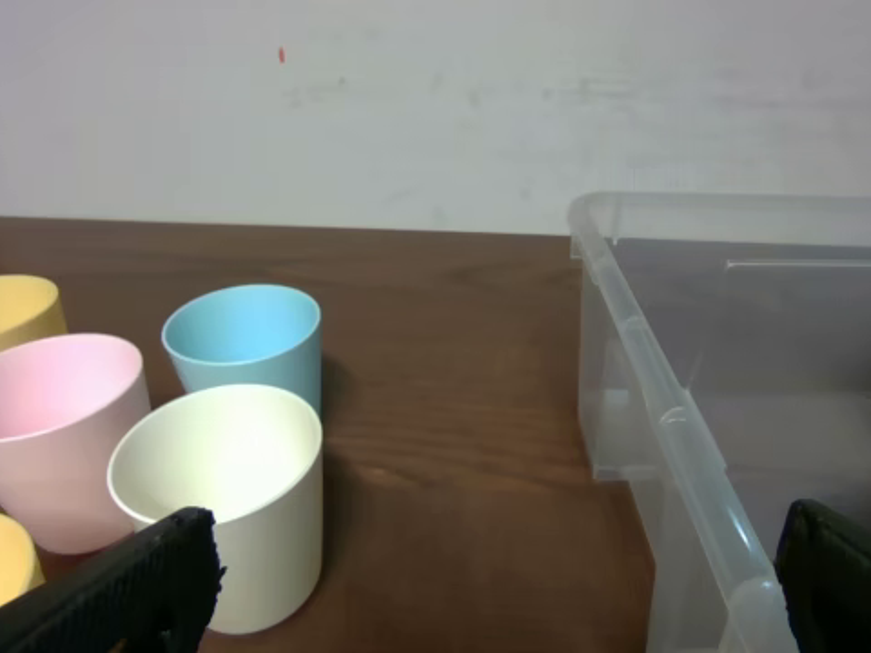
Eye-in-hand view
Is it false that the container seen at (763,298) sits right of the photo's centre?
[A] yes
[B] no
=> [B]
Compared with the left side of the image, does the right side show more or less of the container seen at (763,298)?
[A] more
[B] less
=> [A]
